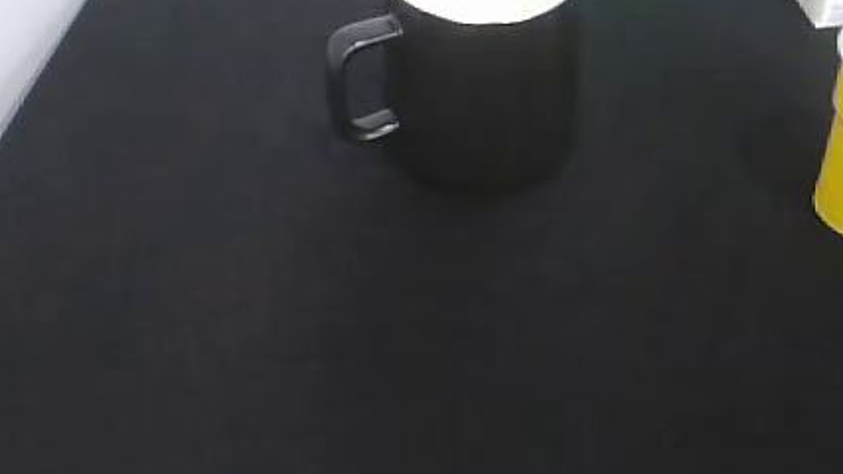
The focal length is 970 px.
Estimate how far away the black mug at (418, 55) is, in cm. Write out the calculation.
Physical size ≈ 10.5 cm
Opposite edges: (326, 52), (575, 61)
Size in the image = sqrt((575 - 326)^2 + (61 - 52)^2) = 249 px
Depth = focal length * physical size / size in the image = 970 * 10.5 / 249 = 40.9 cm
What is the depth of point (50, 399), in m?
0.363
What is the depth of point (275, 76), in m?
0.501
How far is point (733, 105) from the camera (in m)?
0.480
